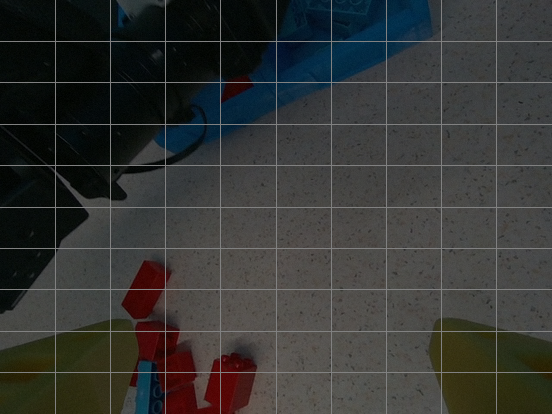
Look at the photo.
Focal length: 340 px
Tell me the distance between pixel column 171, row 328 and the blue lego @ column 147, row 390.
I get 6.6 centimeters.
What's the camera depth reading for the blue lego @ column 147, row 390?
It's about 35.3 centimeters away.
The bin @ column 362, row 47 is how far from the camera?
The bin @ column 362, row 47 sits about 29.6 centimeters away.
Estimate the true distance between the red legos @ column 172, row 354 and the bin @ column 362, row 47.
I'd say 37.5 centimeters.
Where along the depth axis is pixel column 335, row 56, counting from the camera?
Close to 30.5 centimeters.
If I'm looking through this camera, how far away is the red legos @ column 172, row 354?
It's 38.4 centimeters away.
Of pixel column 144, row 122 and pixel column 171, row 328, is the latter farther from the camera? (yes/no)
Yes
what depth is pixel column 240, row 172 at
The depth is 40.0 centimeters.
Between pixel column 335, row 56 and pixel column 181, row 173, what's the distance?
It comes to 24.6 centimeters.
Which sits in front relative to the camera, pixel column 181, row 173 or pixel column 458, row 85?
That's pixel column 458, row 85.
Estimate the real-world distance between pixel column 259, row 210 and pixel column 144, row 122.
~20.2 centimeters
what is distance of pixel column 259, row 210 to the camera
Estimated at 37.6 centimeters.
